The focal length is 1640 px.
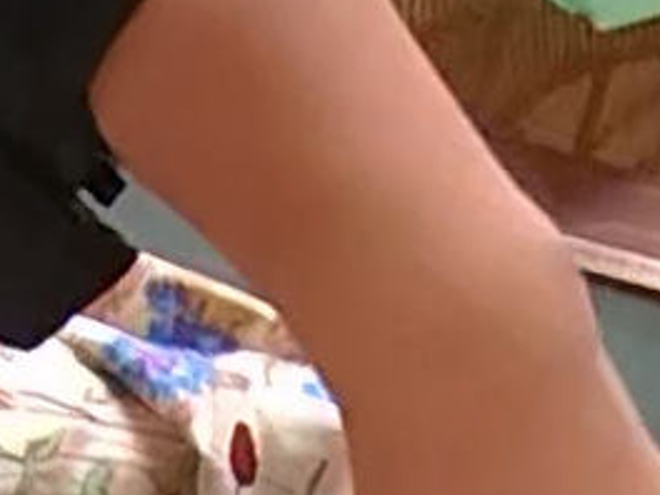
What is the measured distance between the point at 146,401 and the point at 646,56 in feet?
0.788

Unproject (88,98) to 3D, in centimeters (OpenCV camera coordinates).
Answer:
(-4.4, -2.7, 30.0)

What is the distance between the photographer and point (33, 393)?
505 millimetres

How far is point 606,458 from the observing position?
26.5cm

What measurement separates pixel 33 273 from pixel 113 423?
0.198 m

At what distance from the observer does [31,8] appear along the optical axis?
0.298 meters

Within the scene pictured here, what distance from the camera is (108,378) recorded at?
0.512 meters

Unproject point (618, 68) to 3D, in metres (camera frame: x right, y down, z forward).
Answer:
(0.110, -0.068, 0.624)

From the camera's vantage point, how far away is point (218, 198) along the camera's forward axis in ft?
0.927

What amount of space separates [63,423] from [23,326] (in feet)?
0.631

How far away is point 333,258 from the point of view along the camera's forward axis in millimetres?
273

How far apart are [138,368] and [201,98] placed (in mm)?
247

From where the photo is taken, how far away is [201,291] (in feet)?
1.807

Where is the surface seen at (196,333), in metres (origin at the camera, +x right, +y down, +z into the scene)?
(-0.044, 0.028, 0.548)

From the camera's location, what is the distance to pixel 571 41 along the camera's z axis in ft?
2.056

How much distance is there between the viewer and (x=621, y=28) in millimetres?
609

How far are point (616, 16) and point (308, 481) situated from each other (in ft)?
0.698
